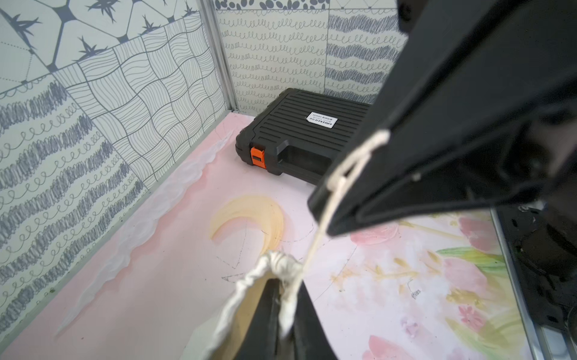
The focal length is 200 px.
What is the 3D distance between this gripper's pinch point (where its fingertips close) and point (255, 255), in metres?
0.298

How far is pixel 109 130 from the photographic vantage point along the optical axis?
1.340 ft

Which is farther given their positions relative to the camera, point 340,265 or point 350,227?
point 340,265

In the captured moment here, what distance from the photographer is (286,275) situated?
3.06 inches

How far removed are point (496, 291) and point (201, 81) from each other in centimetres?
78.6

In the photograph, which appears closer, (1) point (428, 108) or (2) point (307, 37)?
(1) point (428, 108)

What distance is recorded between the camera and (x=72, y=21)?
328 millimetres

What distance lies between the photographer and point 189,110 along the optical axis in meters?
0.592

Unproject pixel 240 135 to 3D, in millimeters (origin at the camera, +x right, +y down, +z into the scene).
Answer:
(-106, -89, 486)

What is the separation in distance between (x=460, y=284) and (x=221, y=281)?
38.9 cm

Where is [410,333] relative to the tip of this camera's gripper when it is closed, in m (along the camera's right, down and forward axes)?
(0.178, 0.160, 0.191)

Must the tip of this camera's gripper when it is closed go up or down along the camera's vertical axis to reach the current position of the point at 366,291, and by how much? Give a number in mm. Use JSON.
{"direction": "down", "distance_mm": 125}

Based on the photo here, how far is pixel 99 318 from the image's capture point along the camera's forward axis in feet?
1.073

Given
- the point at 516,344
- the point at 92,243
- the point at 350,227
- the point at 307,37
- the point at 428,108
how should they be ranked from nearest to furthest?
the point at 428,108
the point at 350,227
the point at 516,344
the point at 92,243
the point at 307,37

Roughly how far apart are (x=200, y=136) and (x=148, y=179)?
0.201 m

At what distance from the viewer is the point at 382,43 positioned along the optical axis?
477 mm

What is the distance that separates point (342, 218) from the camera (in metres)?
0.072

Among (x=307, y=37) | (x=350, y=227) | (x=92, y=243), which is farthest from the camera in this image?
(x=307, y=37)

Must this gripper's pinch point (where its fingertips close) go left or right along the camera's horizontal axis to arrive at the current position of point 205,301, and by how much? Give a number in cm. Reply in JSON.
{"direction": "left", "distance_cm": 13.0}

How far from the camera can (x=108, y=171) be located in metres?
0.422

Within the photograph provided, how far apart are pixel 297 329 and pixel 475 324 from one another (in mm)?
378

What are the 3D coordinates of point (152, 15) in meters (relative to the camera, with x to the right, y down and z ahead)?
(-0.293, -0.331, 0.447)

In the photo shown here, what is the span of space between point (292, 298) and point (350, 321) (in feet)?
0.970

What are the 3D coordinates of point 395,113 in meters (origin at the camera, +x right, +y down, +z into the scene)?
(0.034, -0.018, 0.062)

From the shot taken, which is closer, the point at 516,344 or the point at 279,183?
the point at 516,344

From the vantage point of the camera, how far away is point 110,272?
0.373 m

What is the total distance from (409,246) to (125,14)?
2.236ft
